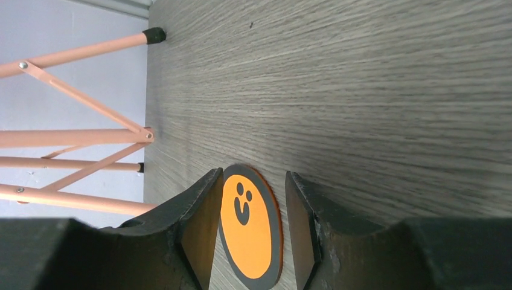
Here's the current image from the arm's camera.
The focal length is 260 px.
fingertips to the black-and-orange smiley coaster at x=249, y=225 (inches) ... 2.1
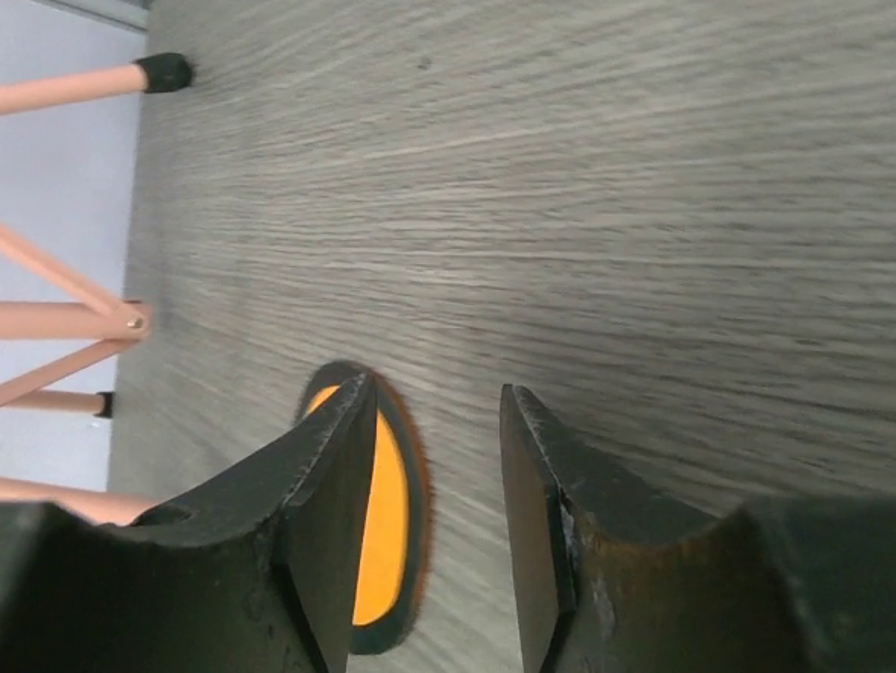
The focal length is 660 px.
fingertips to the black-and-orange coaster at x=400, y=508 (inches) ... 2.1
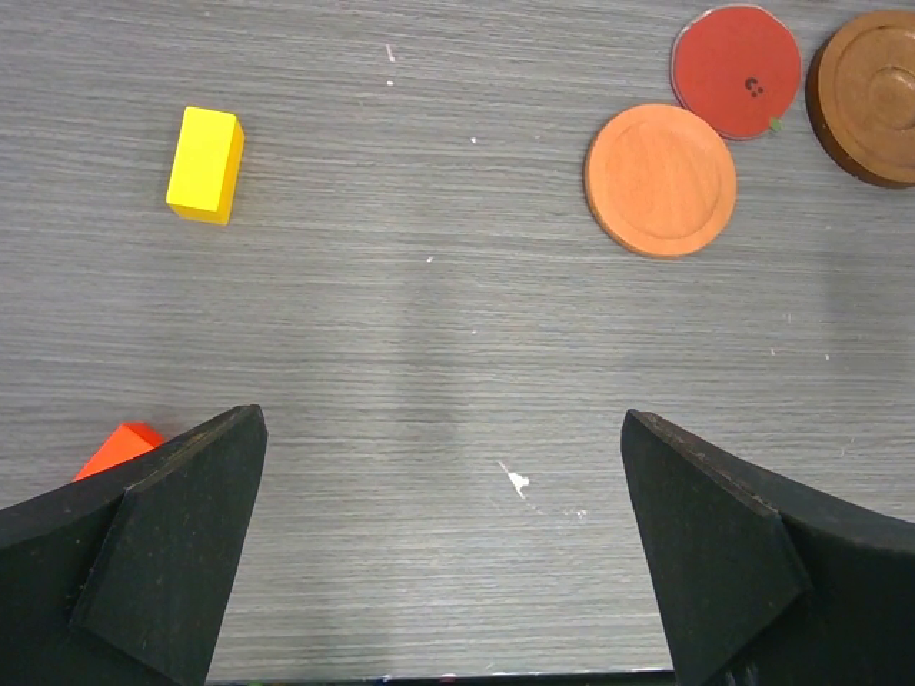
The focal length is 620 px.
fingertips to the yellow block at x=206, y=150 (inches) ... 8.8
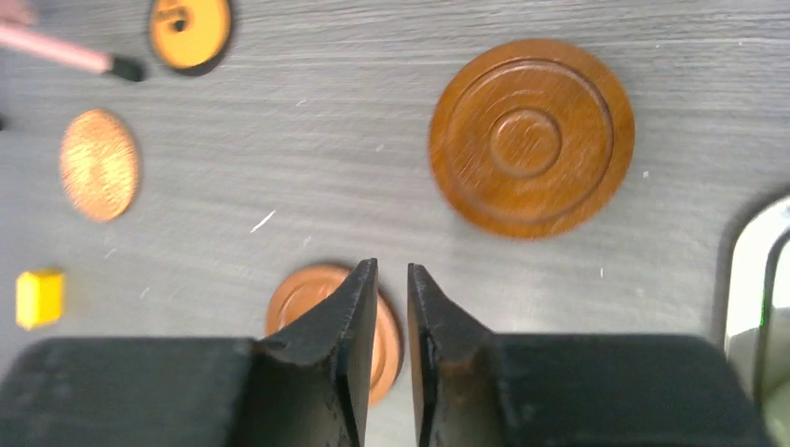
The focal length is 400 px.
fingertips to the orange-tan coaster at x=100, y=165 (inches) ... 14.0
